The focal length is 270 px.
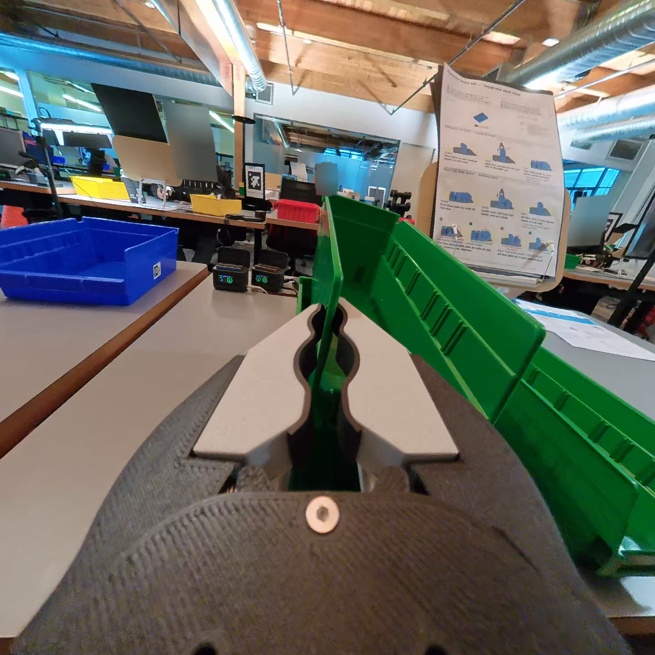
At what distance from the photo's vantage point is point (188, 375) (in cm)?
36.6

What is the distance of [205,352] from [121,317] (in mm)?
173

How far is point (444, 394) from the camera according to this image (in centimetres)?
8.0

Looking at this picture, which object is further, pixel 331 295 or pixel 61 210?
pixel 61 210

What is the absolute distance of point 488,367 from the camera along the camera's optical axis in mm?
153

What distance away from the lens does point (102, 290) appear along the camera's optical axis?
46.8cm

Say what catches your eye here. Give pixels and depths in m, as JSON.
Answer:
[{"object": "blue bin", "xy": [85, 258], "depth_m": 0.648}, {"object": "green bin", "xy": [457, 319], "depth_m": 0.189}]

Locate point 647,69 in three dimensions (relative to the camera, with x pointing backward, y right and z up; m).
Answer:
(-4.382, 5.100, 4.110)

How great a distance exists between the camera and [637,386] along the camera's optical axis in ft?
1.708

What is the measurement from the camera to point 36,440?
253 mm

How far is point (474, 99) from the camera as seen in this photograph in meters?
0.599

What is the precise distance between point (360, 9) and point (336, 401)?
6.237 m

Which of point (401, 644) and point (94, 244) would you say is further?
point (94, 244)

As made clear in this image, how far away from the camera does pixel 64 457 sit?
24.3 cm

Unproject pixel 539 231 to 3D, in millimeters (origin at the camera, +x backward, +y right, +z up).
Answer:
(-576, 444, 202)

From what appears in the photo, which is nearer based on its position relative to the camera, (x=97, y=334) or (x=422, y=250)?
(x=422, y=250)

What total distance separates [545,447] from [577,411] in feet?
0.345

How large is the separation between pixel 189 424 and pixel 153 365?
1.189 feet
